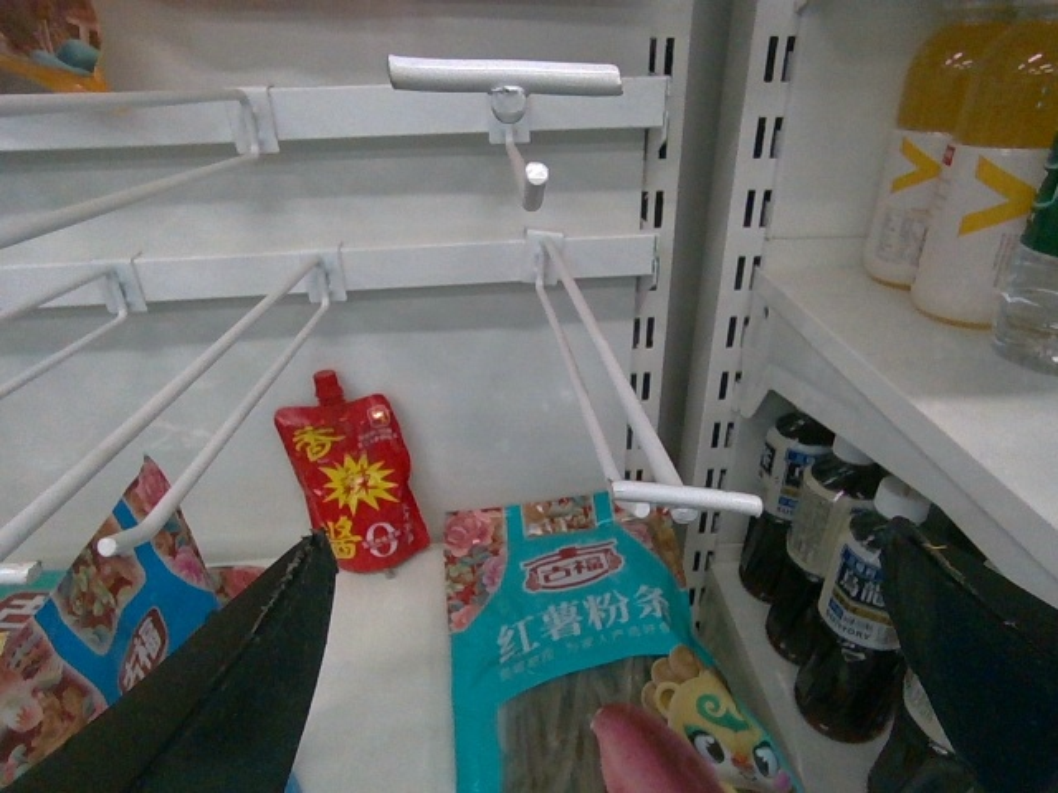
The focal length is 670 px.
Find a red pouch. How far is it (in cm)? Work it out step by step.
Position in the image: (347, 450)
Endpoints: (302, 489), (408, 450)
Apparent size = √((408 − 302)² + (489 − 450)²) = 113 px
True size ≈ 9.1 cm
Depth = focal length × true size / apparent size = 670 × 9.1 / 113 = 54.0 cm
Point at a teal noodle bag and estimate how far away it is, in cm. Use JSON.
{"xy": [589, 689], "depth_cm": 41.2}
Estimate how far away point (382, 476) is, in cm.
54.3
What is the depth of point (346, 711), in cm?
45.0
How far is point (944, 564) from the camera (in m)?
0.087
